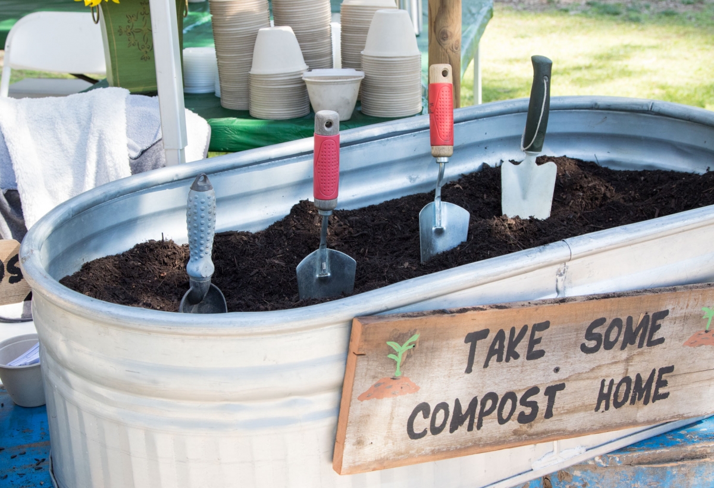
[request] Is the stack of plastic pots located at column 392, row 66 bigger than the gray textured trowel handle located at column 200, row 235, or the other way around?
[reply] The stack of plastic pots.
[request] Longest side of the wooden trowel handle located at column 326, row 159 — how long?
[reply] 0.4 ft.
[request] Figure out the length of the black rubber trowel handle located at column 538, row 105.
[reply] 0.4 ft.
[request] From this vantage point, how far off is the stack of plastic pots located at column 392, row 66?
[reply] 5.9 ft.
